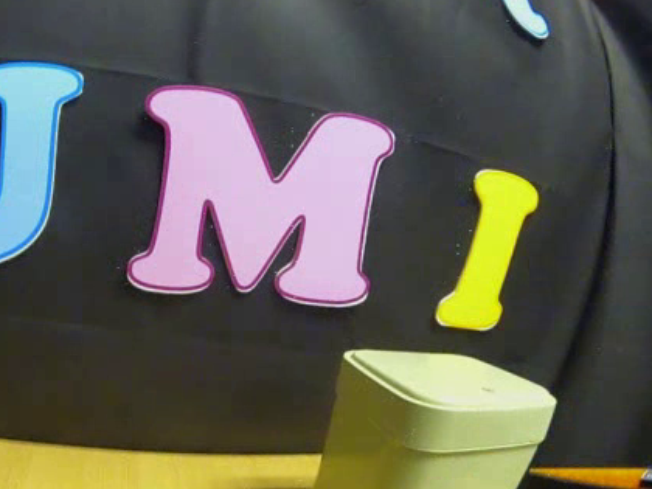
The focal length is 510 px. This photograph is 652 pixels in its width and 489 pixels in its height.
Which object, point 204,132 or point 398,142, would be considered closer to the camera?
point 204,132

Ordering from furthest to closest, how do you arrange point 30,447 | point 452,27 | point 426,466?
point 452,27 > point 30,447 > point 426,466

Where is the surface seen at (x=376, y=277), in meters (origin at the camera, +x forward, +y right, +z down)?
(0.758, 0.078, 0.052)

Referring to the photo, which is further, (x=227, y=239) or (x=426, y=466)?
(x=227, y=239)

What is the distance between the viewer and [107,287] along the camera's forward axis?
1.985 feet

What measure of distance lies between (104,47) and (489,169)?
0.603m

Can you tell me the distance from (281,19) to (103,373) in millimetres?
641

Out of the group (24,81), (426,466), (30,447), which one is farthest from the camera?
(30,447)

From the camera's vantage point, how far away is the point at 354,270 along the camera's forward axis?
745 millimetres

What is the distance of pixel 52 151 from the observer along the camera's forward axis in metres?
0.548

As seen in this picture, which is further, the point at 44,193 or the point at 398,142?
the point at 398,142

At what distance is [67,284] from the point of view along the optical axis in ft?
1.901

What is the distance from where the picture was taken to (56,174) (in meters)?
0.558

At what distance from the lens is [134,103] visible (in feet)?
1.948

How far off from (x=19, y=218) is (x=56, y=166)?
0.298ft

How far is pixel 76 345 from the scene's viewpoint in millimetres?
596

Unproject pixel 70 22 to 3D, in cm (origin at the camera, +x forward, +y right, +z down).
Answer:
(54.4, -29.3, -35.0)

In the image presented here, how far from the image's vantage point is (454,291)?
30.76 inches

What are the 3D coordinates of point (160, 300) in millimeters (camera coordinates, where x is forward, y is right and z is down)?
(640, -222, 86)

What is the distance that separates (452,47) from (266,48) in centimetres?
32.2

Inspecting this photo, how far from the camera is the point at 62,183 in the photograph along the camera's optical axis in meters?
0.563

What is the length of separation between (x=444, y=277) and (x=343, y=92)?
339mm

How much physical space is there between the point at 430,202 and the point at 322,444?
482 mm
